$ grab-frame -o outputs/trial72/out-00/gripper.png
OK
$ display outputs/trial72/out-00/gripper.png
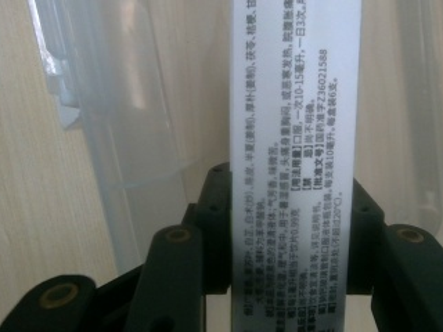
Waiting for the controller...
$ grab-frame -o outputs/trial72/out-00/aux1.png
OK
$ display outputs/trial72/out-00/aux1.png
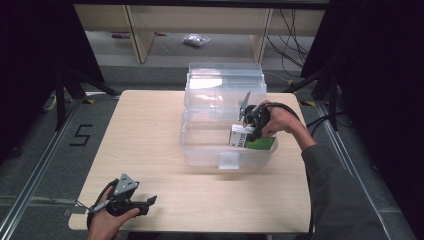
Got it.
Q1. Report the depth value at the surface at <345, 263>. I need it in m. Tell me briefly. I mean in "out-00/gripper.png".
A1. The surface at <345, 263> is at a depth of 0.072 metres.

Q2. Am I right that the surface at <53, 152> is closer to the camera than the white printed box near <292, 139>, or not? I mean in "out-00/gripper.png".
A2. Nope.

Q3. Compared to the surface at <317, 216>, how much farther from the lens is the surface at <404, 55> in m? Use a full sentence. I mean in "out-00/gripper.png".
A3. From the camera, the surface at <404, 55> is more distant than the surface at <317, 216> by 0.125 metres.

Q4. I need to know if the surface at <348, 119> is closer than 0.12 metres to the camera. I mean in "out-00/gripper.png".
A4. Yep.

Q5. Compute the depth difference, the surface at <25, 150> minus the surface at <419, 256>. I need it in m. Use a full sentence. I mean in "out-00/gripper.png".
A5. Along the depth axis, the surface at <25, 150> lies beyond the surface at <419, 256> by 0.155 metres.

